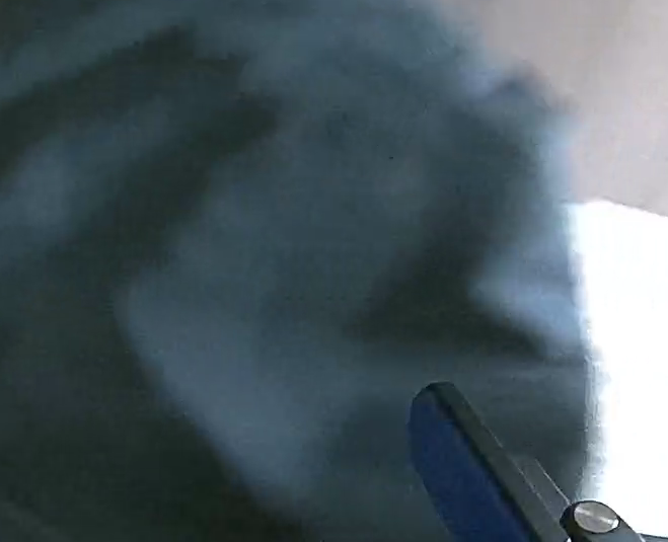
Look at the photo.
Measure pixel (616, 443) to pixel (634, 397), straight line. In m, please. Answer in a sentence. The estimated distance from pixel (634, 397) to pixel (616, 443) is 0.040 m.
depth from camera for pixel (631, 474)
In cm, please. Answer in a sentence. Seen from the camera, pixel (631, 474) lies at a depth of 35.6 cm.
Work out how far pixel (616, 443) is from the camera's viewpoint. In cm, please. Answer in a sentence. The distance between the lens and pixel (616, 443) is 36.7 cm.
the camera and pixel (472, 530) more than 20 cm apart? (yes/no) no
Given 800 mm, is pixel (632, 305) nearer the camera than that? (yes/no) yes
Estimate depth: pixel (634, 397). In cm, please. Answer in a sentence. The distance between the lens and pixel (634, 397) is 39.0 cm.
